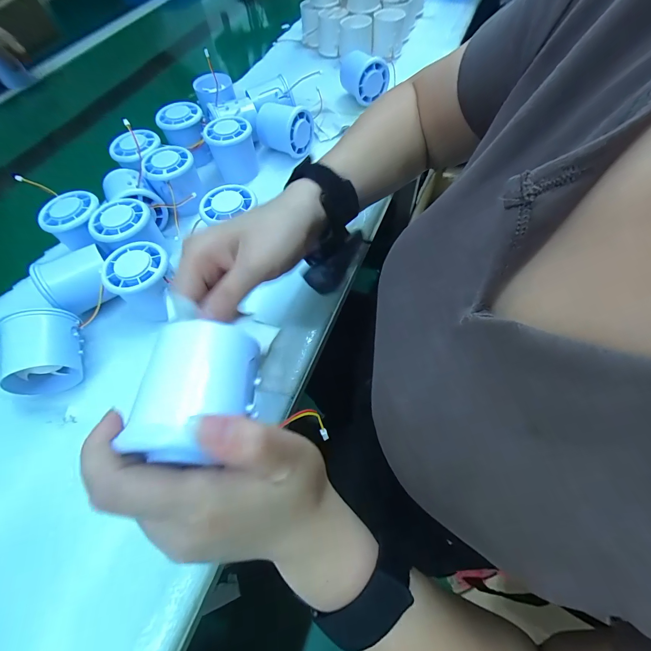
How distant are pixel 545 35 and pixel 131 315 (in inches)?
13.66

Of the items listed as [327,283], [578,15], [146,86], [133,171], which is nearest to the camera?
[578,15]

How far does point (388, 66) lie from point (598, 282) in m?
0.510

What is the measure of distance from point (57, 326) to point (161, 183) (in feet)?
0.584

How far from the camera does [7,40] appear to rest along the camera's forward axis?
555mm

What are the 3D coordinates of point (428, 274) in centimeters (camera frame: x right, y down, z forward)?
(6.0, -3.0, 18.2)

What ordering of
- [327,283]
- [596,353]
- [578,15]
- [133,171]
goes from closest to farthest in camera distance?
1. [596,353]
2. [578,15]
3. [327,283]
4. [133,171]

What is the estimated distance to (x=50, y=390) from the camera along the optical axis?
27.3cm

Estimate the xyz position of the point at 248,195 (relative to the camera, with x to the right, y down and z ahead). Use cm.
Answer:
(-7.6, -12.9, 31.2)

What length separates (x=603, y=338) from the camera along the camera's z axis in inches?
4.23

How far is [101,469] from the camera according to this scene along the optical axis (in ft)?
0.371

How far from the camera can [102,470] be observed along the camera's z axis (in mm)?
113

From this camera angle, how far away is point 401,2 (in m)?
0.552

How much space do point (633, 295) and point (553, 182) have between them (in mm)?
51

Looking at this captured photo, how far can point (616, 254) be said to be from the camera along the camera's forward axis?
10.6cm

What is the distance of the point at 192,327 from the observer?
142 mm

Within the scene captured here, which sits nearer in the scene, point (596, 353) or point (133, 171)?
point (596, 353)

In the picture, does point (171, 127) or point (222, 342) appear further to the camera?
point (171, 127)

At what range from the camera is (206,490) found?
0.398 feet

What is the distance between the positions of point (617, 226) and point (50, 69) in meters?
0.987

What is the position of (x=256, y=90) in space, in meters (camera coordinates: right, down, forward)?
(-0.093, -0.319, 0.427)

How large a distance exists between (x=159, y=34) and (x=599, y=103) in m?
1.161

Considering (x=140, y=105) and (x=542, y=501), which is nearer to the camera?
(x=542, y=501)
